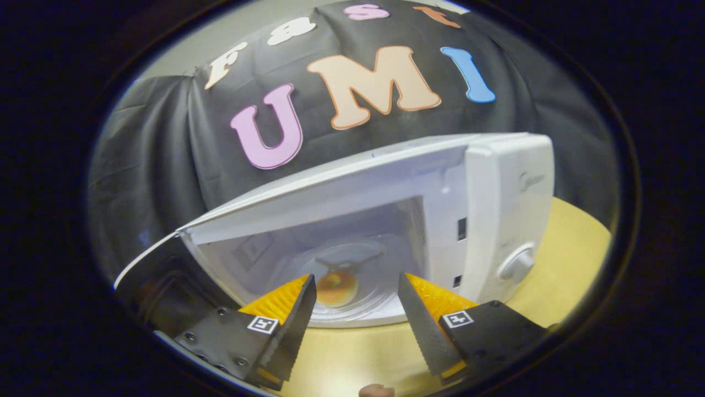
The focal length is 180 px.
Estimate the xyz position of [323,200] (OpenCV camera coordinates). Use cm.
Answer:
(-2.3, -0.1, 13.3)

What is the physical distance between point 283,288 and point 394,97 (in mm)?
566

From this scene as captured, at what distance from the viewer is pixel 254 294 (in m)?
0.23

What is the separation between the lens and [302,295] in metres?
0.10

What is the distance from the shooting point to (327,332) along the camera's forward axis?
214 mm

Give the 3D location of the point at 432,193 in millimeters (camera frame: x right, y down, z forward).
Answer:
(59, -8, 123)

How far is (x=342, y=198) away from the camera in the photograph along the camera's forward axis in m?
0.13

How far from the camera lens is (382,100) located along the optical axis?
1.437 ft

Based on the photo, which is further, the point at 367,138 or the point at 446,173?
the point at 367,138

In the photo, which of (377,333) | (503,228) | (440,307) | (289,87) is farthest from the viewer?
(289,87)

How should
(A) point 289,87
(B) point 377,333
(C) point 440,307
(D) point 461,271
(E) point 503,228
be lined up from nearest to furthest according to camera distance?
(C) point 440,307
(E) point 503,228
(D) point 461,271
(B) point 377,333
(A) point 289,87

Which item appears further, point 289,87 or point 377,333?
point 289,87

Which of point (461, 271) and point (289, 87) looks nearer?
point (461, 271)

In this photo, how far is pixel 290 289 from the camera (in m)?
0.11

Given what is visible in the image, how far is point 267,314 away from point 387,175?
0.13m

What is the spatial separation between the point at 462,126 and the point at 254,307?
0.66 m

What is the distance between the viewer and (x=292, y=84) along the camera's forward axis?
1.414 feet

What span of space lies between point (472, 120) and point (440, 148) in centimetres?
54.6

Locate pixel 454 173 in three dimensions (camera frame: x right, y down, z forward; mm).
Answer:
(74, -24, 114)

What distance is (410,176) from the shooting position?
120 millimetres

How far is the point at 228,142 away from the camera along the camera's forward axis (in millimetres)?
510

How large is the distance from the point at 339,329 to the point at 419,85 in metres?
0.72

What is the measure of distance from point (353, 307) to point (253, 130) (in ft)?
2.11
